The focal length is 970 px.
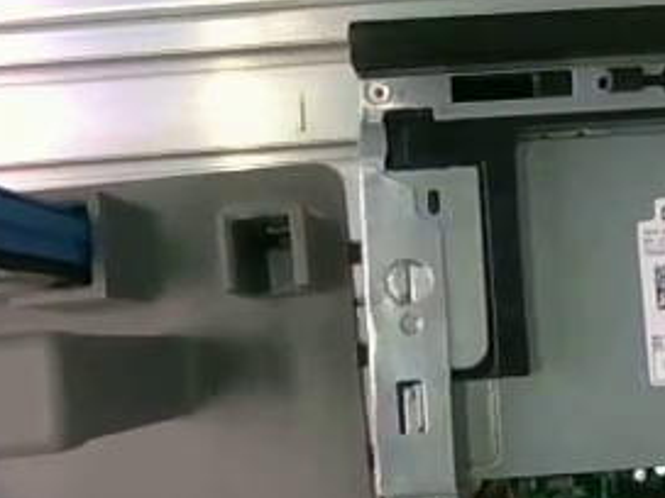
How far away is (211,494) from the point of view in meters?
0.37

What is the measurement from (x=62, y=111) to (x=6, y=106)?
2.2cm

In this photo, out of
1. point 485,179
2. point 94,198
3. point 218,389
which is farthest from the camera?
point 218,389

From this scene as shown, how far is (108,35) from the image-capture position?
1.323ft

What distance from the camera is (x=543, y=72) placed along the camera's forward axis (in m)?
0.21

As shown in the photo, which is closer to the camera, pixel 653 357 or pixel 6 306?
pixel 653 357

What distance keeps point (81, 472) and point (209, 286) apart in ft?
0.28

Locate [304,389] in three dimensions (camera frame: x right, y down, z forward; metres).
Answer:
(-0.010, 0.054, 0.374)

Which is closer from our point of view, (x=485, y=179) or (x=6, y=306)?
(x=485, y=179)

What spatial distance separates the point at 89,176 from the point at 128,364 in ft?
0.39

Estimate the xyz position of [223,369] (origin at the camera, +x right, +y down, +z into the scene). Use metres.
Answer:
(-0.040, 0.046, 0.378)

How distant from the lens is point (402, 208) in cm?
20.7

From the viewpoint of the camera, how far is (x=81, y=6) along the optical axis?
0.41 metres

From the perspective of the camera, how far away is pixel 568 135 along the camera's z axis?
215mm

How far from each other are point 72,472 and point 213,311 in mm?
81

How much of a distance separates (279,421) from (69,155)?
133 mm

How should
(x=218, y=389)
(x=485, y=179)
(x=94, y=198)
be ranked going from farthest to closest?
(x=218, y=389), (x=94, y=198), (x=485, y=179)

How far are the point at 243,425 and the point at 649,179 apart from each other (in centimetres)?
21.0

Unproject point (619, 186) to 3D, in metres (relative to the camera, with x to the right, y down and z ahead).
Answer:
(0.065, -0.014, 0.214)

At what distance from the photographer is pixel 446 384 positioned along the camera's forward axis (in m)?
0.20

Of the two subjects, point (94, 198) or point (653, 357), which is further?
point (94, 198)

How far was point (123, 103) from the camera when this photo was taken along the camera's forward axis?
400 millimetres

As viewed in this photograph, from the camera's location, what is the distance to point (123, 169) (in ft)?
1.30
